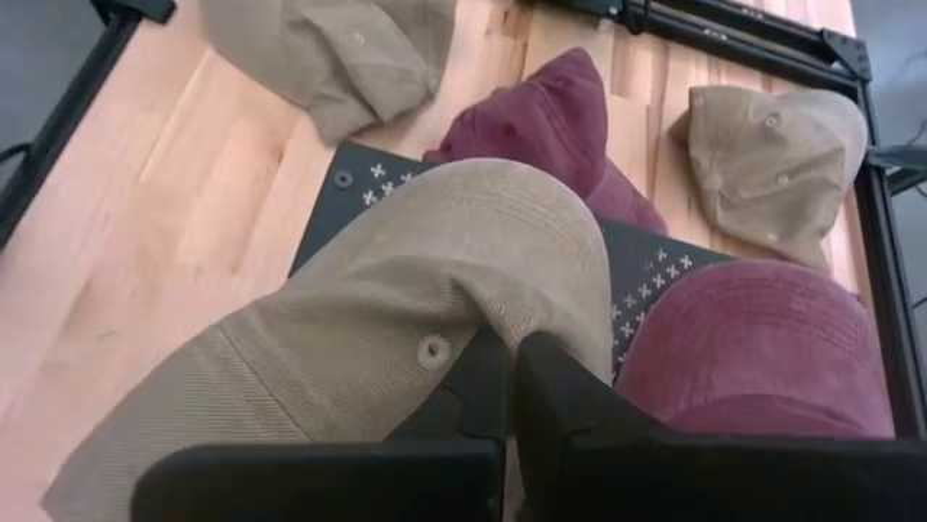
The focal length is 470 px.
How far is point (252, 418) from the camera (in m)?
0.11
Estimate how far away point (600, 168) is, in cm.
38.0
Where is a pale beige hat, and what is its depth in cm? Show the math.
Position in the image: (777, 145)
Endpoints: (737, 237), (782, 94)
Size in pixels = √((782 − 737)² + (237 − 94)²) = 150 px
Physical size ≈ 13.9 cm
Distance from the camera = focal length × physical size ÷ size in pixels = 470 × 13.9 ÷ 150 = 43.6 cm
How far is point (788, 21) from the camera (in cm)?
56.9
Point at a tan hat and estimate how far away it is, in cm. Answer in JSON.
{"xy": [345, 55], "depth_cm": 37.3}
